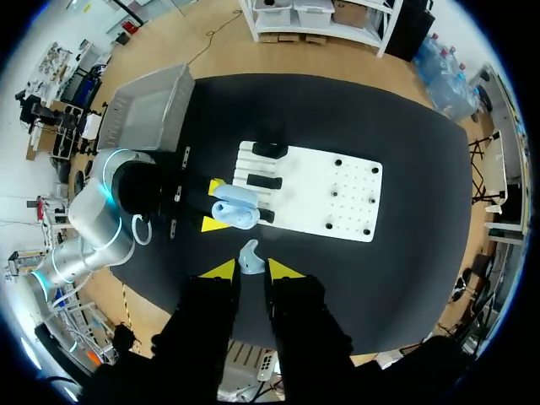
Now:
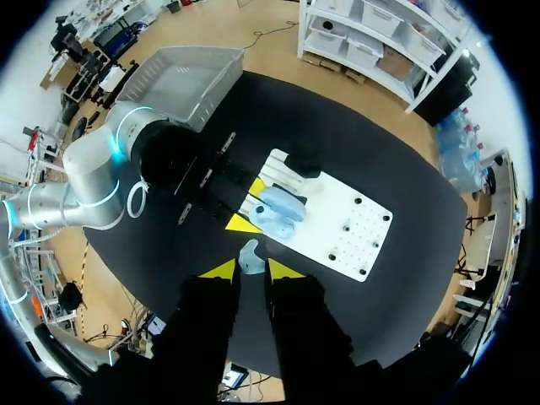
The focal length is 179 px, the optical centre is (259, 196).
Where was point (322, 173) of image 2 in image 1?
[291, 147]
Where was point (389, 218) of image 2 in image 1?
[378, 169]
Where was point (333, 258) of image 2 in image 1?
[330, 226]
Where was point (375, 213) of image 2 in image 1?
[361, 168]
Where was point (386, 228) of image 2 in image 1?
[379, 180]
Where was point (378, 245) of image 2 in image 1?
[375, 200]
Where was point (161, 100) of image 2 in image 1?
[135, 134]
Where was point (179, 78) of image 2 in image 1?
[144, 109]
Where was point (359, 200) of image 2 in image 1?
[339, 161]
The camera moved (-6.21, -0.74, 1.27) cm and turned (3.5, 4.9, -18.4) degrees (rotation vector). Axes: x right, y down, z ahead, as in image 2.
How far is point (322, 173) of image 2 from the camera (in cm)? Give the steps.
Same point in image 1: (291, 147)
Lens distortion: small
With the camera's turn undone = (291, 147) rotated by (-3.5, -4.9, 18.4) degrees = (287, 169)
Shift in x = 287 - 322 = -35 px
Pixels from centre = 287 - 259 = 28 px
Depth = (focal length × move right - pixels from centre × move ahead) / shift = (179 × (-6.21) - 28 × 1.27) / (-35) = (-1111.59 - 35.56) / (-35) = -1147.15 / (-35) = 32.8 cm
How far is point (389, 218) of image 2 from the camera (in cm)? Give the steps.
Same point in image 1: (378, 169)
Lens distortion: too large to triangulate
Estimated depth ≈ 29.3 cm
